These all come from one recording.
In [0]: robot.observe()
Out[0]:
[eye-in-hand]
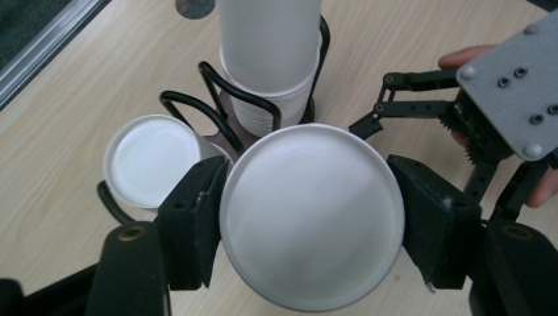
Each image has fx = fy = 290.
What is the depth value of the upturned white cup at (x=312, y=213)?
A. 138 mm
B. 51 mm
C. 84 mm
C
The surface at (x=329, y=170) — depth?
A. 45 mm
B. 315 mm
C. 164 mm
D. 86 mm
D
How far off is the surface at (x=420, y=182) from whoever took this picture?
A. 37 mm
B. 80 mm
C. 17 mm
B
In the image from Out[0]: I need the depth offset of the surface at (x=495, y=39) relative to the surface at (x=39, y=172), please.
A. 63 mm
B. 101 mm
A
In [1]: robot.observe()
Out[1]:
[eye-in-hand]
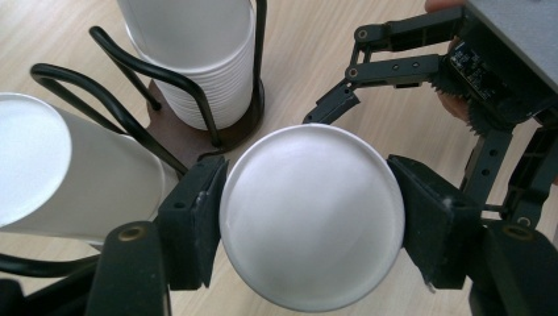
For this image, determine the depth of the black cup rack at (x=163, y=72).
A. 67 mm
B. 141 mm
B
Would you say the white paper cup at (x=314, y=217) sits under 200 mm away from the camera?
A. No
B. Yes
B
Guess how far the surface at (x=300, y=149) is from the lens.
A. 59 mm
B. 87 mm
B
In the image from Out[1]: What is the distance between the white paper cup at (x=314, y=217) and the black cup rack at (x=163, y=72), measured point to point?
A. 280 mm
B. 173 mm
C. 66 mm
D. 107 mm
D
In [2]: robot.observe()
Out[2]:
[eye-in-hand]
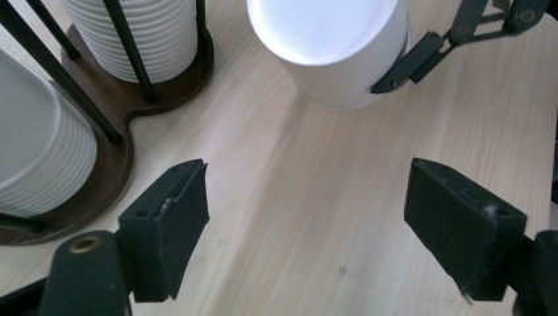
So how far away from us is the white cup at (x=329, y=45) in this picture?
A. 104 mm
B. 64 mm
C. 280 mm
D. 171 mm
A
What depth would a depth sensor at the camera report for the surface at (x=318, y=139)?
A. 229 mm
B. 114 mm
A
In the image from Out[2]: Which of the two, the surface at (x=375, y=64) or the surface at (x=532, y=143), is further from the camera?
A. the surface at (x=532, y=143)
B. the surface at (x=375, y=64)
A
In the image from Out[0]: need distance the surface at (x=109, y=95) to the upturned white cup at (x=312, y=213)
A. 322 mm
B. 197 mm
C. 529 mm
A
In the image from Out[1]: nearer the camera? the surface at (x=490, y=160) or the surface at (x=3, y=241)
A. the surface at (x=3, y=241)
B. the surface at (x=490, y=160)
B
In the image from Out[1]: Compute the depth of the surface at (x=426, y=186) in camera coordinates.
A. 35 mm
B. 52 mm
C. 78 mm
C
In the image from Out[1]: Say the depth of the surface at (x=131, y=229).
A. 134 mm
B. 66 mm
B
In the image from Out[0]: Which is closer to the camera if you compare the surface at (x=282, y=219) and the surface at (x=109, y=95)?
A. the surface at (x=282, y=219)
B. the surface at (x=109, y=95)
A
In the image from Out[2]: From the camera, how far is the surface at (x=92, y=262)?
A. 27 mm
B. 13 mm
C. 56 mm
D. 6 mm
C
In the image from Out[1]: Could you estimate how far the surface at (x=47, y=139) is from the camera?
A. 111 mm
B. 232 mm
A
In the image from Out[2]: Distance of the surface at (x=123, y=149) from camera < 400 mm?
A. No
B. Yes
B
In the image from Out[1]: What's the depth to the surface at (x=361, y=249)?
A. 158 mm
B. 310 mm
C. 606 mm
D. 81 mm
D
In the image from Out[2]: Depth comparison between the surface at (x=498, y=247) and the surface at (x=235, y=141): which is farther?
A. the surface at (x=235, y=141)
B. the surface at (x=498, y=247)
A
